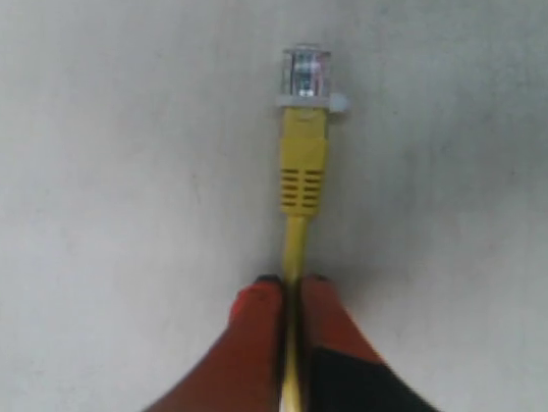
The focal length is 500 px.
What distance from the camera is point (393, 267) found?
0.120 metres

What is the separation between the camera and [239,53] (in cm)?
12.5

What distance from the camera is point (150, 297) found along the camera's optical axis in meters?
0.130

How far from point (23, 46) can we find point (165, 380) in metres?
0.095

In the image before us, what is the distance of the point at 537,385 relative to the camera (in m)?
0.117

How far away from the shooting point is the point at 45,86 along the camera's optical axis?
134 mm

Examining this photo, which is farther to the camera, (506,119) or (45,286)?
(45,286)

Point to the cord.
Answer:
(292, 264)

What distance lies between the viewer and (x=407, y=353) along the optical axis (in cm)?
12.1

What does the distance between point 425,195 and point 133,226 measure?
0.240 ft

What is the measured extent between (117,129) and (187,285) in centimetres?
4.4

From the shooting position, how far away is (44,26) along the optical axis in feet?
0.437

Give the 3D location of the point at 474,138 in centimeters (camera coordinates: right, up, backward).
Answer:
(4.7, 1.6, -11.6)

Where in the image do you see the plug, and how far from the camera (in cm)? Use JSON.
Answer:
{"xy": [306, 71], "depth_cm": 11.1}

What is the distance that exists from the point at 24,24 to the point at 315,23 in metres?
0.077

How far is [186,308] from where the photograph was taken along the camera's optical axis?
12.9 cm

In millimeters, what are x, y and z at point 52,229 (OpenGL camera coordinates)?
(-58, -6, -134)

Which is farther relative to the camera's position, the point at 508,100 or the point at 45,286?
the point at 45,286
